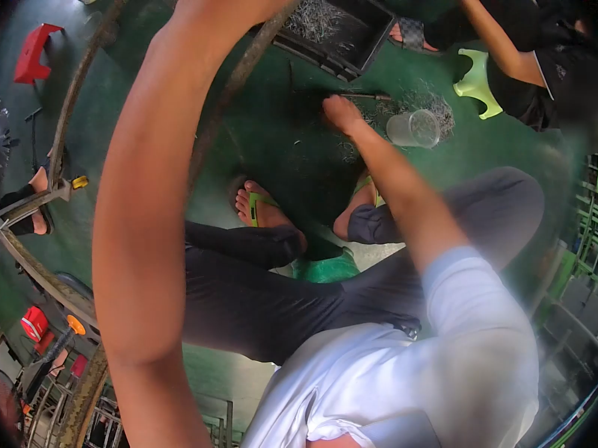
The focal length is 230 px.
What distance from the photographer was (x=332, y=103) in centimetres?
47.5

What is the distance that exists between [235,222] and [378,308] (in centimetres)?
42.6

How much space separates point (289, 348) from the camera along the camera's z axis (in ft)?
1.163

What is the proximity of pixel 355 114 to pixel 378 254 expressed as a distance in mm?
485

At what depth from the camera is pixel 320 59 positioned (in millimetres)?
488

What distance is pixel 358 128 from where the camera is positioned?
446 millimetres

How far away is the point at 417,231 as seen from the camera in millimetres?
274

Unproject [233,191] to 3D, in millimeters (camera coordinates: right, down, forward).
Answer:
(-174, -87, 592)

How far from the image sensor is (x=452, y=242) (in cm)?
23.1

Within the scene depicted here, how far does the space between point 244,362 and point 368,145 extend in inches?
39.23

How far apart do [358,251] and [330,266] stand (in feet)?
0.554

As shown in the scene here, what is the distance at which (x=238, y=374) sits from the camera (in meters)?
0.890

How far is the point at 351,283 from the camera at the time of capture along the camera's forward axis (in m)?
0.455

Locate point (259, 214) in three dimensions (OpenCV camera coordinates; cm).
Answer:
(-10.3, -2.5, 59.2)

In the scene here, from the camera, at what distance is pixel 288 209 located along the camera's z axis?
629 millimetres

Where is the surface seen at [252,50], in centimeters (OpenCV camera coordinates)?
(-9.2, -35.3, 36.4)

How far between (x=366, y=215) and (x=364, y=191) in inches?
3.03

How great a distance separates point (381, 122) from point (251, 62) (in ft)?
1.323
